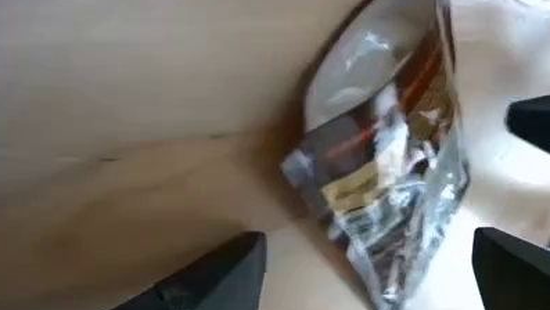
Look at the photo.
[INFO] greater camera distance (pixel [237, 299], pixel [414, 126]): Pixel [414, 126].
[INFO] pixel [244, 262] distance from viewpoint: 8.8 centimetres.
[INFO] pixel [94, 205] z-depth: 7.1 centimetres.
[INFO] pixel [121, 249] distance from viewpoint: 7.7 centimetres.
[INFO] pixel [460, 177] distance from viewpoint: 15.7 centimetres.
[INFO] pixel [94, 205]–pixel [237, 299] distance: 3.2 centimetres.
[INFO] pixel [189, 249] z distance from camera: 8.7 centimetres.
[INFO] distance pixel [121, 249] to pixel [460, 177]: 12.3 centimetres.
